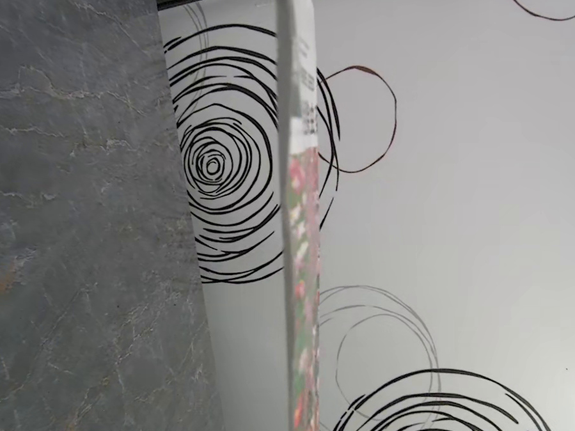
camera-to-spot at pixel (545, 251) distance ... 20.2 inches
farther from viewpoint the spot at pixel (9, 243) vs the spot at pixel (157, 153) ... The spot at pixel (157, 153)
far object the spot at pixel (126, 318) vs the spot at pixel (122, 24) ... The spot at pixel (122, 24)
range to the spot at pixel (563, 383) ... 20.2 inches
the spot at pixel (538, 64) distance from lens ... 20.1 inches
